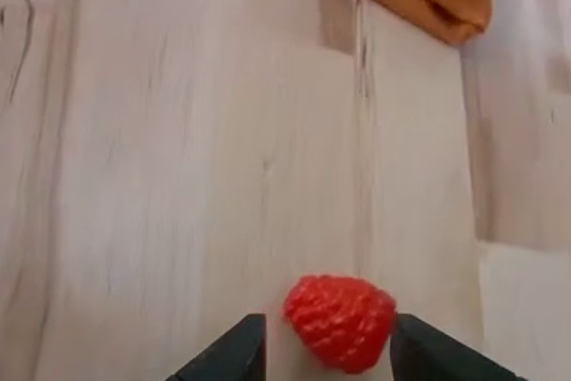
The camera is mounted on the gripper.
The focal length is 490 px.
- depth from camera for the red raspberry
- 114 millimetres
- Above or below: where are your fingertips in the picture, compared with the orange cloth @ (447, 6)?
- below
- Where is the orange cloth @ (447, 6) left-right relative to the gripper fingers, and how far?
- right by 44 millimetres
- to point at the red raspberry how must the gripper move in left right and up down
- right by 0 millimetres, up by 5 millimetres
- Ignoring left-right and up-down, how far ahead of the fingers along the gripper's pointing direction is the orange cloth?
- 92 millimetres
